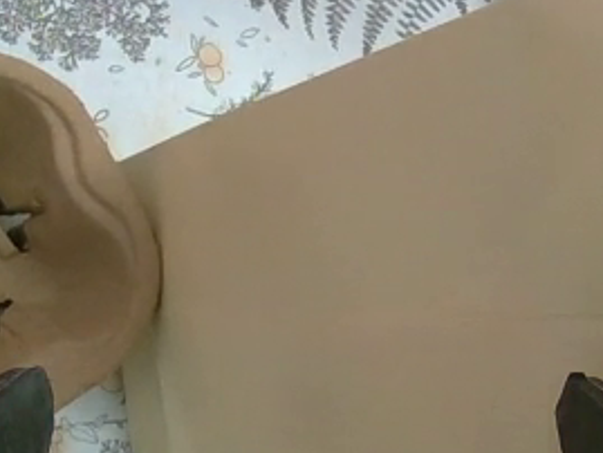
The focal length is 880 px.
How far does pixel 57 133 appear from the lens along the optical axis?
0.870 feet

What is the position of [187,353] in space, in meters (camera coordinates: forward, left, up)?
(0.272, 0.035, -0.040)

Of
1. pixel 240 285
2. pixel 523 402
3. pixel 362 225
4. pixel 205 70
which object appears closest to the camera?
pixel 523 402

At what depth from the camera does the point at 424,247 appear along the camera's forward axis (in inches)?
6.74

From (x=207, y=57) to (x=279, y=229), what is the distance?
0.17 meters

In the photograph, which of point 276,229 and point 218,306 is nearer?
point 276,229

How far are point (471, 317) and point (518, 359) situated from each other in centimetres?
1.2

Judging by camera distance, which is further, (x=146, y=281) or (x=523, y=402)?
(x=146, y=281)

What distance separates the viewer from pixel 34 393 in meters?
0.14

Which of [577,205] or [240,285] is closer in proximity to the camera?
[577,205]

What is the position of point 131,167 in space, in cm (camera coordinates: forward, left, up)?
(27.7, 5.3, 1.8)

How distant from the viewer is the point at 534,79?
143 mm

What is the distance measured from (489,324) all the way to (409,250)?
0.02 m

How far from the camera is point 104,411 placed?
331 mm

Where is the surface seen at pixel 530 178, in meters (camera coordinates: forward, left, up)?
(0.147, -0.038, 0.008)

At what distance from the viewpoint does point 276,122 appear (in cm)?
20.6

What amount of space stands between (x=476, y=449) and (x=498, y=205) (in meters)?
0.05

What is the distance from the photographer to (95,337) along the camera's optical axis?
266 millimetres

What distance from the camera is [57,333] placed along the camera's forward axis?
0.27m

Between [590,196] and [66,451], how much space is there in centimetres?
24.5

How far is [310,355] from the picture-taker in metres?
0.21

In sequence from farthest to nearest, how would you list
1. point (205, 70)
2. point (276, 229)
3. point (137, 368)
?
point (205, 70) > point (137, 368) > point (276, 229)

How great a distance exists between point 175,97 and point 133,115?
2.0 centimetres
